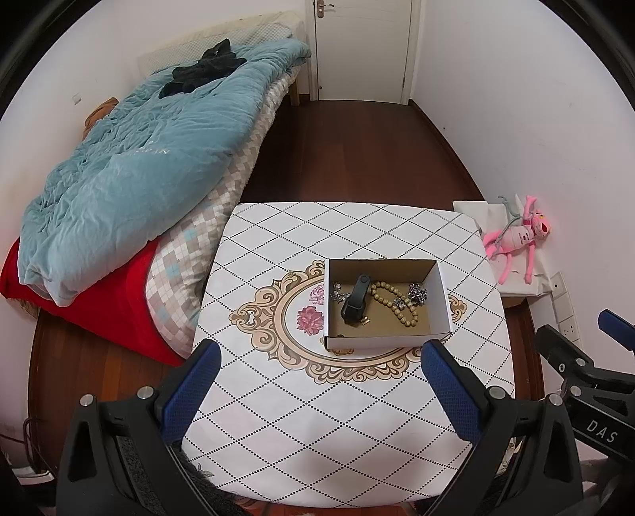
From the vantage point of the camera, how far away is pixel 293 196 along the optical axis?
1149mm

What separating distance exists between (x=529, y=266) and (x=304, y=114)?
1.838m

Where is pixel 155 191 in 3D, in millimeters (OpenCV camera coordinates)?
(-315, -151, 372)

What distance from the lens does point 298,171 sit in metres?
1.254

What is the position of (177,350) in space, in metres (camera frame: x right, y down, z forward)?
(-0.297, 0.167, 0.424)

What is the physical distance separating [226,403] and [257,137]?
2.515 feet

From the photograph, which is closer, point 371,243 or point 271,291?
point 271,291

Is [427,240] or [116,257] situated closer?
[116,257]

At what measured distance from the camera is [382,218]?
18.99 inches

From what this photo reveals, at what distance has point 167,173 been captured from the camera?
391 mm

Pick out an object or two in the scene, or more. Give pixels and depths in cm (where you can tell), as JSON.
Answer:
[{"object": "white diamond-pattern cloth", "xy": [317, 417], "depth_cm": 30.1}, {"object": "door", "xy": [361, 48]}, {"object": "tan bead bracelet", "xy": [395, 304]}, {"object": "black wristband", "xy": [354, 302], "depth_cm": 34.2}, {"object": "open white cardboard box", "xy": [442, 294], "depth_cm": 32.3}, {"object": "teal quilt", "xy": [130, 171], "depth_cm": 35.4}]

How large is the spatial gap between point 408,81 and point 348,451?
248.6 cm

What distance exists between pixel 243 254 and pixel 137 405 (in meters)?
0.408

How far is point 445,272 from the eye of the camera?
41.5cm

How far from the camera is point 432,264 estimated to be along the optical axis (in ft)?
1.164

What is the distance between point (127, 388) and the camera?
0.654 m

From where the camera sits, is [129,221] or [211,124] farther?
[211,124]

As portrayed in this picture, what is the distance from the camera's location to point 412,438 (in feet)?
0.900
